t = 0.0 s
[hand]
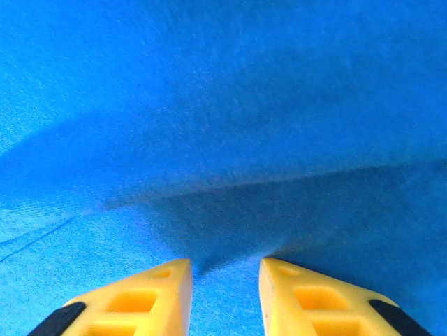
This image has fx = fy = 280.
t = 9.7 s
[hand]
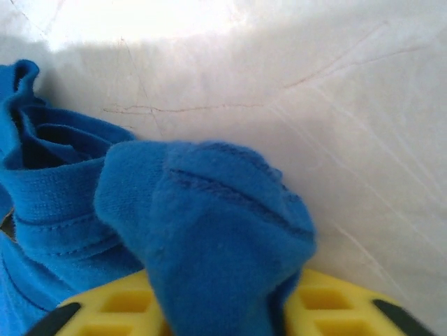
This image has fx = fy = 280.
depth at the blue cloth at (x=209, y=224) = 6.0 centimeters
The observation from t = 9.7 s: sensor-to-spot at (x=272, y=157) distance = 8.2 centimeters
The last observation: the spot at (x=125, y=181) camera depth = 7.0 centimeters
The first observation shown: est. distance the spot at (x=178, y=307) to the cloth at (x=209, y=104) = 5.4 centimeters
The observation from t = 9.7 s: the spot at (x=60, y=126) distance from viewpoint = 10.8 centimeters
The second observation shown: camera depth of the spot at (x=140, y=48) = 10.0 centimeters
